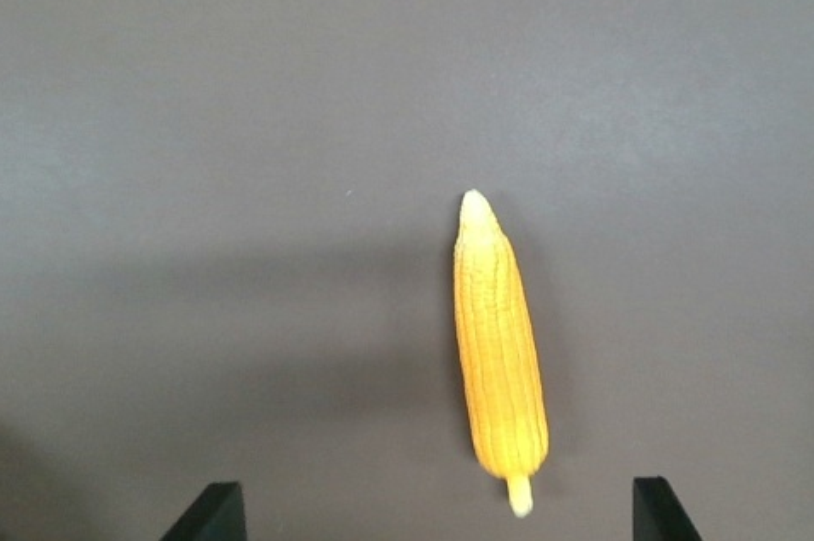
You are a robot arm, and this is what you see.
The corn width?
47 mm.
